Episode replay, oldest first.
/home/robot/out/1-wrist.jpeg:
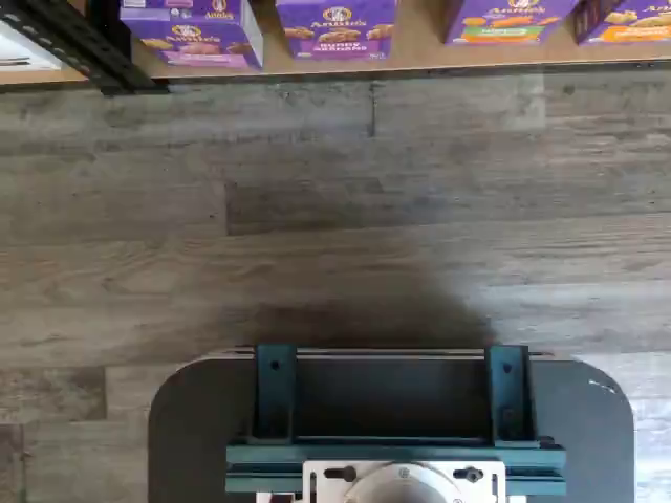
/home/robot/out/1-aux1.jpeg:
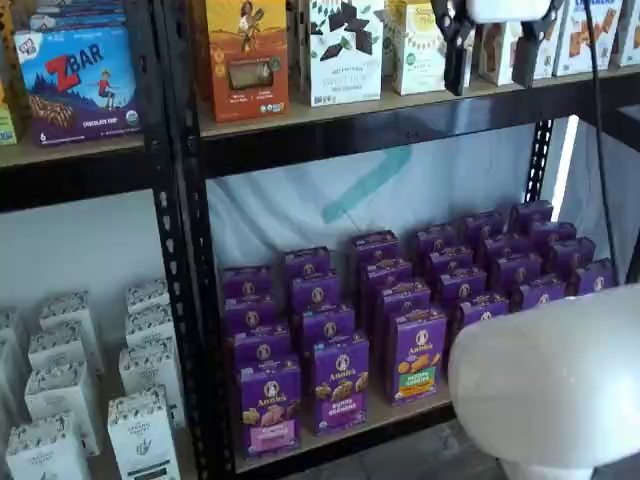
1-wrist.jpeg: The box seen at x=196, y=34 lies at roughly seven hundred sixty-seven millimetres from the camera.
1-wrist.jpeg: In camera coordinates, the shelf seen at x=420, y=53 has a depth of nine hundred eighteen millimetres.
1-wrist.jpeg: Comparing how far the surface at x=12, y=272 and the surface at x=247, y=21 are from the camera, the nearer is the surface at x=247, y=21.
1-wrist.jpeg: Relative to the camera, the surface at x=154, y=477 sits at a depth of six hundred sixty-three millimetres.
